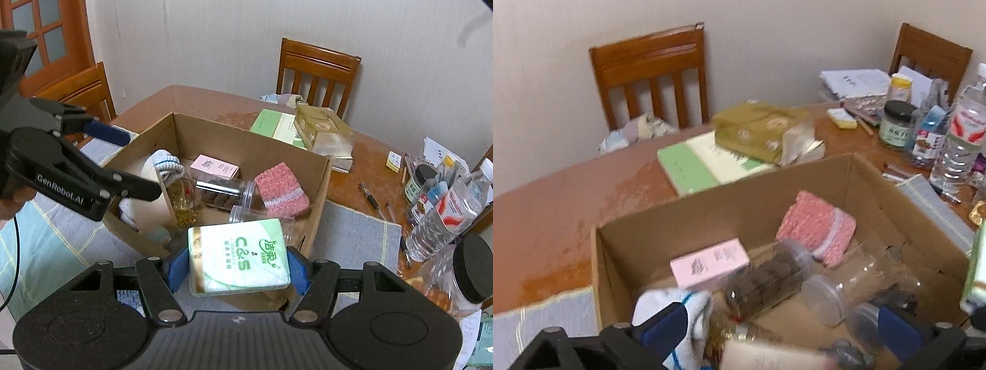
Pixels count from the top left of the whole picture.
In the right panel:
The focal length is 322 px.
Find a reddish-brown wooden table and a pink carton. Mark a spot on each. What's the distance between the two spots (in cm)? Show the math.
Reddish-brown wooden table: pixel (551, 216), depth: about 41.5 cm
Pink carton: pixel (710, 262), depth: about 32.9 cm
Offset across the image: about 30.2 cm
Depth offset = 41.5 - 32.9 = 8.6 cm
Total distance = sqrt(offset across the image^2 + depth offset^2) = sqrt(30.2^2 + 8.6^2) = 31.4 cm
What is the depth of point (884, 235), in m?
0.350
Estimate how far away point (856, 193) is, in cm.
37.1
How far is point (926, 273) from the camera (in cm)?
29.9
